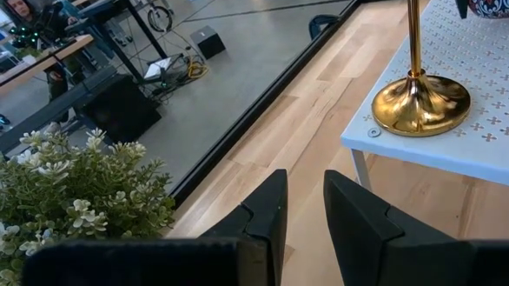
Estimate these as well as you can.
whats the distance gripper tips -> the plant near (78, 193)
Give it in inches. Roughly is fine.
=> 9 inches.
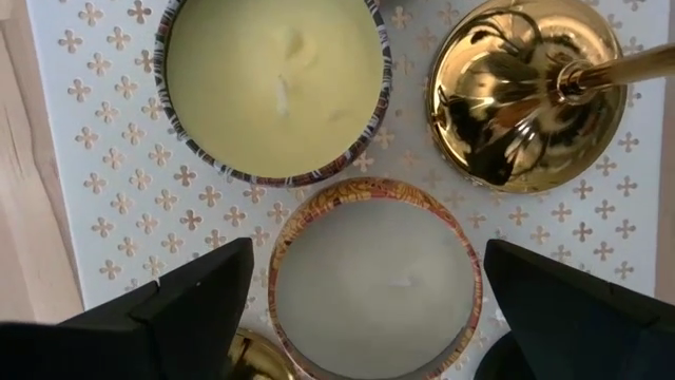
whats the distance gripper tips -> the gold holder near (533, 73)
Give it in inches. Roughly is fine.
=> 3 inches.
